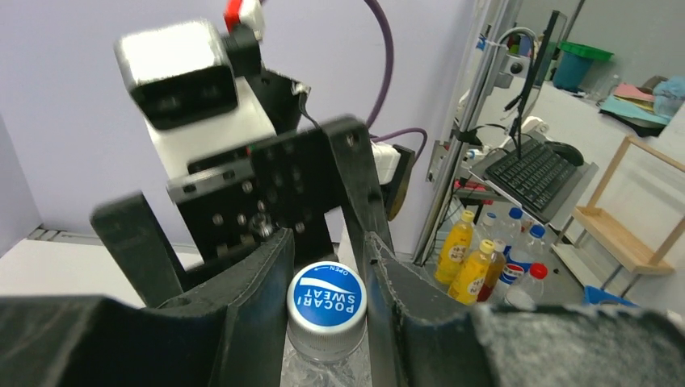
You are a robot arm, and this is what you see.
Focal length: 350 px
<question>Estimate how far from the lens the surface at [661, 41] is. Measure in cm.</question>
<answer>It's 234.9 cm away.</answer>
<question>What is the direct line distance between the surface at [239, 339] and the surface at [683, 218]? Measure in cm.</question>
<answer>Estimated: 249.9 cm.</answer>
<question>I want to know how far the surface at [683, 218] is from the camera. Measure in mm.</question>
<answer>Approximately 1798 mm.</answer>
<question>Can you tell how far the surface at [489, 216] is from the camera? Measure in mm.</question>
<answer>Roughly 881 mm.</answer>
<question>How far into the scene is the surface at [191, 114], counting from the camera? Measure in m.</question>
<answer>Somewhere near 0.167 m.</answer>
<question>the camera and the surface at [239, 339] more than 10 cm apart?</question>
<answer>No</answer>
